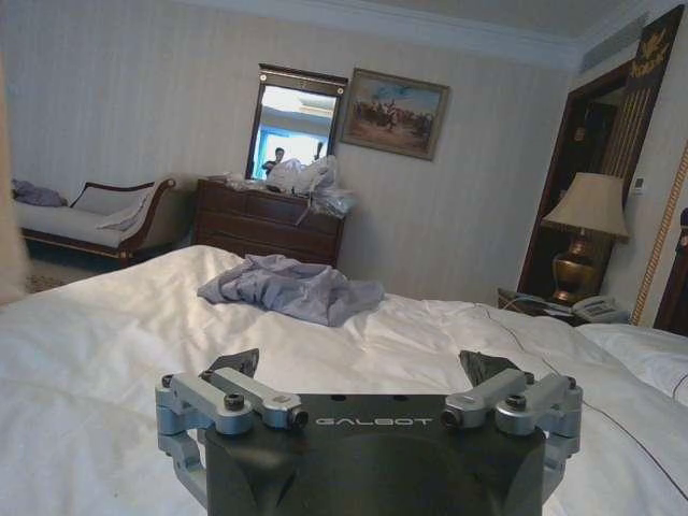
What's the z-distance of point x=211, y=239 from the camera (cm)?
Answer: The camera is 326.3 centimetres from point x=211, y=239.
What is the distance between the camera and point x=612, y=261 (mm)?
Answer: About 2369 millimetres.
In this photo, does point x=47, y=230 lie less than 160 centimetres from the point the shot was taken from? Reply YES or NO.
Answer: NO
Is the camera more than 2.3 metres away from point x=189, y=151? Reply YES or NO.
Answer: YES
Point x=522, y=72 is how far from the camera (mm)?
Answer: Looks like 3413 millimetres.
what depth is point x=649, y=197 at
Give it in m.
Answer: The camera is 2.165 metres from point x=649, y=197.
